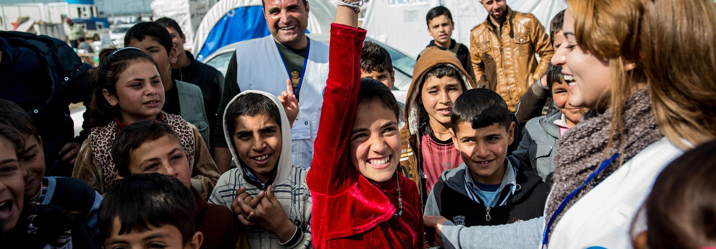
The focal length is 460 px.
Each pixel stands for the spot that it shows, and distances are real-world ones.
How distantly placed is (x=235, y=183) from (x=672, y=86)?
1.92 m

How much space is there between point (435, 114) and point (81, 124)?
6099 millimetres

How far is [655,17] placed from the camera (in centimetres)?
103

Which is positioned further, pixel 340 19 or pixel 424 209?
pixel 424 209

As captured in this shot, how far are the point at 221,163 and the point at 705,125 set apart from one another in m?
2.62

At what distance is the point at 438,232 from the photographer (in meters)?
1.88

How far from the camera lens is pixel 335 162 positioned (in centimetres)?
150

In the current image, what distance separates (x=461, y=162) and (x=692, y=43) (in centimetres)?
180

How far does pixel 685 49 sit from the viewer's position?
100 cm

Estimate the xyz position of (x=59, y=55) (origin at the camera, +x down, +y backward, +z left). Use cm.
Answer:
(-41, -277, 179)

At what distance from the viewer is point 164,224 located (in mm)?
1684

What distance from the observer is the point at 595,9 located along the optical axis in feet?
3.68

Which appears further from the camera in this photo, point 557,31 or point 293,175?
point 557,31

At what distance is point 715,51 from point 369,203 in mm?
1017

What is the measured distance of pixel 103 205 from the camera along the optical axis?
171cm

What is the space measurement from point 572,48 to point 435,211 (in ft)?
3.93

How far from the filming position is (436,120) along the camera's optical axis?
2.87 m

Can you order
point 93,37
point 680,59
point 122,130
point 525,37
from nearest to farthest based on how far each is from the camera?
1. point 680,59
2. point 122,130
3. point 525,37
4. point 93,37

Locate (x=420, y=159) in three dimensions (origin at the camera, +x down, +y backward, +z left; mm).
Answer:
(211, -2766, -376)

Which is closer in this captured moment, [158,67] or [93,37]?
[158,67]

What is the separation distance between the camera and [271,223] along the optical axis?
2.07 metres

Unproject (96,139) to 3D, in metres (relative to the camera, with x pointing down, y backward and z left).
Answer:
(0.08, -2.45, 1.39)

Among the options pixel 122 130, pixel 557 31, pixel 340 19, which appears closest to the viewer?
pixel 340 19
